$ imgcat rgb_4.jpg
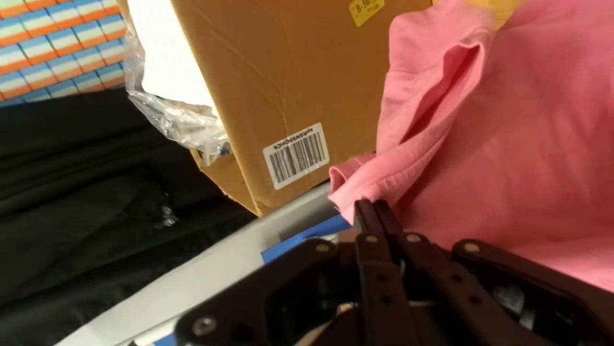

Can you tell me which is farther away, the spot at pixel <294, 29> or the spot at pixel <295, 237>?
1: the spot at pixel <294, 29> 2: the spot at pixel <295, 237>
2
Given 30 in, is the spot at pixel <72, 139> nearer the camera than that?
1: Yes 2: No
1
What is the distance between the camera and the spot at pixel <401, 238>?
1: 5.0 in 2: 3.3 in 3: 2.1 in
1
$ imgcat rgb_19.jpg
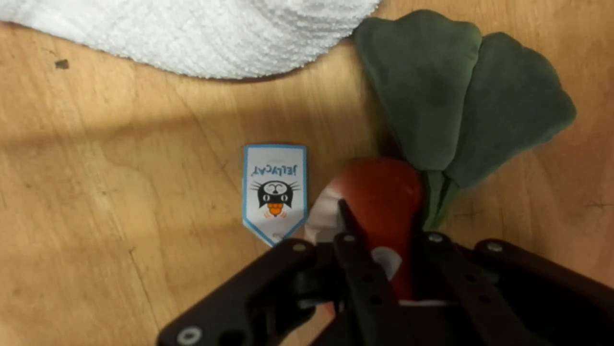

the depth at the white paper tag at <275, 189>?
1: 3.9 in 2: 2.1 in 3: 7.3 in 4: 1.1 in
3
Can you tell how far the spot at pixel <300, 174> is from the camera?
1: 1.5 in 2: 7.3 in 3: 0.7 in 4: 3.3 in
2
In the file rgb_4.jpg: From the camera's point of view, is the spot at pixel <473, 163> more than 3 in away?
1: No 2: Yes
2
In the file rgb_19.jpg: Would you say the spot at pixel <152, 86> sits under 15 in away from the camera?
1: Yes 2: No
1
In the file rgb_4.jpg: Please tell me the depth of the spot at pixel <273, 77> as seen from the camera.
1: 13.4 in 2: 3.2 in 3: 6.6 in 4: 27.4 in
1
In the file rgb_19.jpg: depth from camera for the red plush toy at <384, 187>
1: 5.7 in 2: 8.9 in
1
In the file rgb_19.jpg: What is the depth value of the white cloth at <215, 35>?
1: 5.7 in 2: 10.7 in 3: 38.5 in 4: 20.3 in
1
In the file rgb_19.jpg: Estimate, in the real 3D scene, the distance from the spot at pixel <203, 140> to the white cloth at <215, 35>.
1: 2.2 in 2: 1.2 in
1
